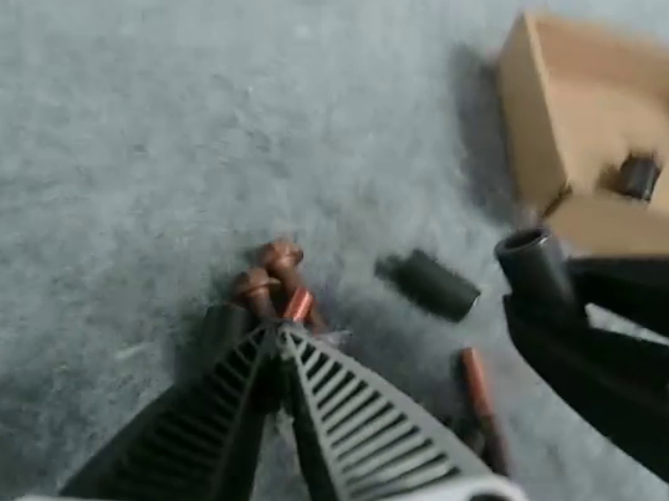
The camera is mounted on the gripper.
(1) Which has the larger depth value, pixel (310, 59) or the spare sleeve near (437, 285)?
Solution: pixel (310, 59)
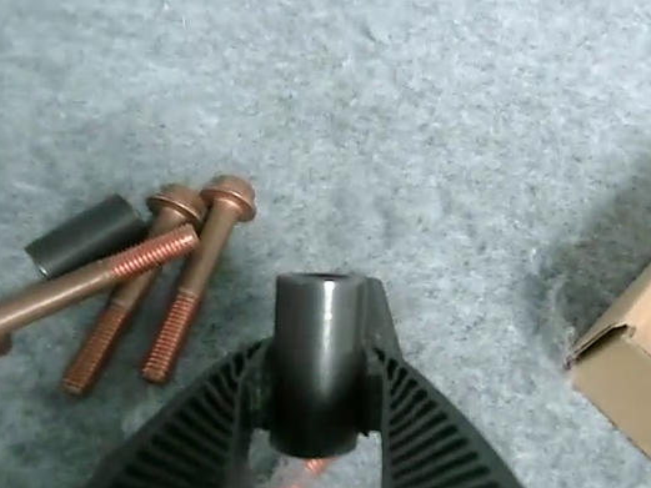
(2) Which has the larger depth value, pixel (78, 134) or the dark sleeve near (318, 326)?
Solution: pixel (78, 134)
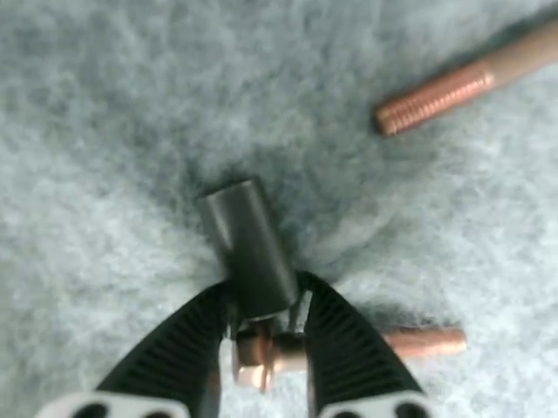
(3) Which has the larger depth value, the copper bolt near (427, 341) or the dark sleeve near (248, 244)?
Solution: the copper bolt
